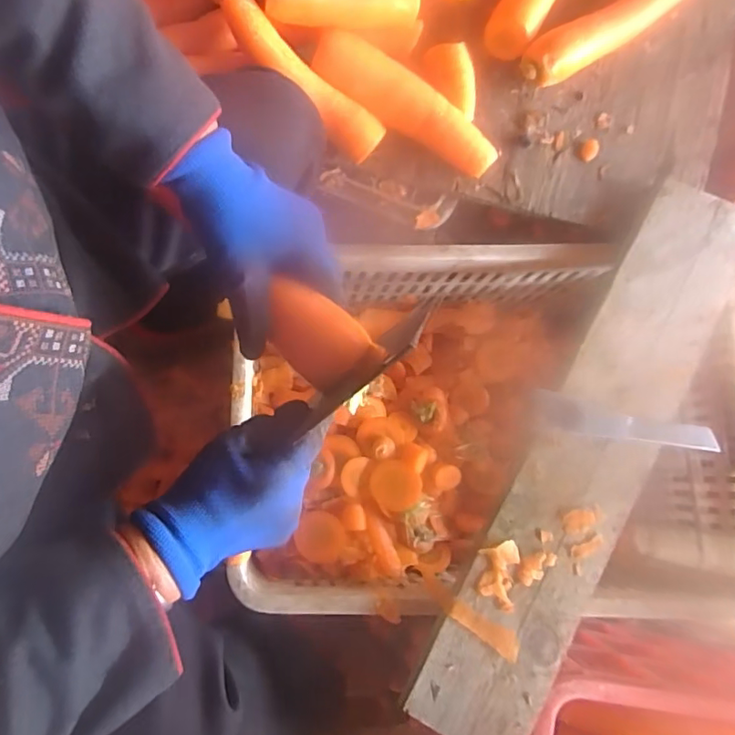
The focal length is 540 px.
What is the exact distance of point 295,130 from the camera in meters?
0.48

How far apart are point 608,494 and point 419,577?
0.20 m

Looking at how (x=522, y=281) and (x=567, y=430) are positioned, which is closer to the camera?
(x=567, y=430)

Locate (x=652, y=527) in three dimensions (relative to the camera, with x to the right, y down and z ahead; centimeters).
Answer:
(33.8, 19.6, 73.1)

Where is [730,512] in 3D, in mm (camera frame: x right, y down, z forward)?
(359, 148, 620)

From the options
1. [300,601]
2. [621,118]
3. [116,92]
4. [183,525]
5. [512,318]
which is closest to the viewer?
[116,92]

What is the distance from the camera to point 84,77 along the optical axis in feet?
0.89

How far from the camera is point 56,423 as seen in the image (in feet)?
0.81

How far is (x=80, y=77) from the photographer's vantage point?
27.2cm

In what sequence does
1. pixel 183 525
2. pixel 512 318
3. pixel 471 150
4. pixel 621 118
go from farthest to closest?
pixel 512 318, pixel 621 118, pixel 471 150, pixel 183 525

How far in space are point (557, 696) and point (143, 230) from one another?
20.69 inches

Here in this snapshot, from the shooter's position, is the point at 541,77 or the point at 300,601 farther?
the point at 541,77

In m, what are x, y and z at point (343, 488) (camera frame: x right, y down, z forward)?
(-0.032, 0.133, 0.597)

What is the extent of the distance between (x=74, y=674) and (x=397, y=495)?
0.37m

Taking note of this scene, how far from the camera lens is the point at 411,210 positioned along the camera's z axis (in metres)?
0.58

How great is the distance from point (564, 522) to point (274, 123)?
43.9cm

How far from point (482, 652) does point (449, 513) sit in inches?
7.25

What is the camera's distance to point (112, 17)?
27.0 cm

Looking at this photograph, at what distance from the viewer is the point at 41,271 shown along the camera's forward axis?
0.812ft

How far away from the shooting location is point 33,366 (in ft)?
0.76

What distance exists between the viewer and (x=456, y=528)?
639 millimetres

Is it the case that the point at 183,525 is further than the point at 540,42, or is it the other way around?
the point at 540,42

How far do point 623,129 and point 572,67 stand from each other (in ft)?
0.28
